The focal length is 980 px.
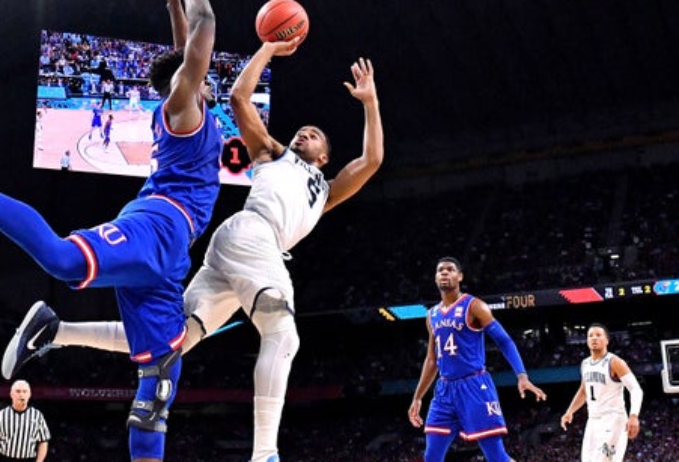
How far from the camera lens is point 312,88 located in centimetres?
2965

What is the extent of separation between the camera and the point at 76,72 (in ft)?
79.7

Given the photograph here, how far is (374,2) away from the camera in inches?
1031

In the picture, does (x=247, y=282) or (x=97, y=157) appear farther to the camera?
(x=97, y=157)

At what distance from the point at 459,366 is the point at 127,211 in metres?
4.23

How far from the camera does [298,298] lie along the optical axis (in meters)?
32.0

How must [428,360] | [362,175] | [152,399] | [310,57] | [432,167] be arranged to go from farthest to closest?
[432,167] > [310,57] > [428,360] > [362,175] > [152,399]

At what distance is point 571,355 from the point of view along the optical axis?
28.4 meters

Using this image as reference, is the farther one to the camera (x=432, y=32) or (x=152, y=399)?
(x=432, y=32)

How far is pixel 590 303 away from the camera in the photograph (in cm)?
2829

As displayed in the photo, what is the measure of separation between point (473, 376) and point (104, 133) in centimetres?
1801

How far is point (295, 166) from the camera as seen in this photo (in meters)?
4.94

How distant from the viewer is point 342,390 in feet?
102

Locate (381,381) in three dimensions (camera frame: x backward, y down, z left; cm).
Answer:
(-3036, 466, -130)

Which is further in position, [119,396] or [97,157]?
[119,396]

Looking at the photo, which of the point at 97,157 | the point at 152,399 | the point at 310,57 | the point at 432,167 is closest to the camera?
the point at 152,399

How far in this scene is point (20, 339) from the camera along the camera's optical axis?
4.26 meters

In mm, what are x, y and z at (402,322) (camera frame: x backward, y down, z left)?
(-31791, 2978, -2048)

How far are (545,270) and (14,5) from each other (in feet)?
54.2

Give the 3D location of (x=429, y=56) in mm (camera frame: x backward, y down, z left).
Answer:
(-28100, -5033, -2600)

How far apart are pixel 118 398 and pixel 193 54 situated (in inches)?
1098

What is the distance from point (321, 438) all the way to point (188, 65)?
27576mm

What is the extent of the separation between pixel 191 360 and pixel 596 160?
15.1 m
